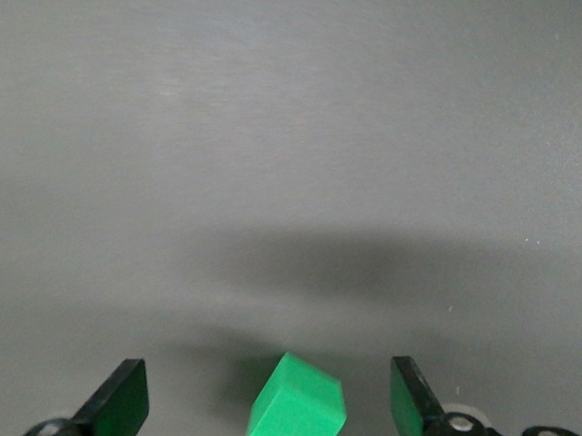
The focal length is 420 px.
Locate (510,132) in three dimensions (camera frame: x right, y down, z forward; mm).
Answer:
(110, -43, 208)

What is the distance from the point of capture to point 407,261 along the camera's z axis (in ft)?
0.711

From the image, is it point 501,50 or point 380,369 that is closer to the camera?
point 501,50

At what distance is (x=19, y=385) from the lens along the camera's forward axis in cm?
23.0

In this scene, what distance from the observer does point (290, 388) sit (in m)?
0.191

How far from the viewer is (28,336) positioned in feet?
0.742

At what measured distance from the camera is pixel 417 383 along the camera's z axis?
4.90 inches

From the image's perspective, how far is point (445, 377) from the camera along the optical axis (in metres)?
0.224

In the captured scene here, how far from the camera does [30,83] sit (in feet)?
0.689

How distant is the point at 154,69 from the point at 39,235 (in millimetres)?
106

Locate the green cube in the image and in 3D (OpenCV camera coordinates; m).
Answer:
(295, 415), at (0.002, 0.090, 0.188)

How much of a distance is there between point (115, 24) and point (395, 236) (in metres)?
0.174

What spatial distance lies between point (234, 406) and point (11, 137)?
184 millimetres

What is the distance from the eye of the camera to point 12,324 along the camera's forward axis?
0.225 m

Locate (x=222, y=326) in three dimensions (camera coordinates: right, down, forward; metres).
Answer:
(-0.037, 0.059, 0.224)

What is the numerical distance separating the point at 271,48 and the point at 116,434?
174 millimetres
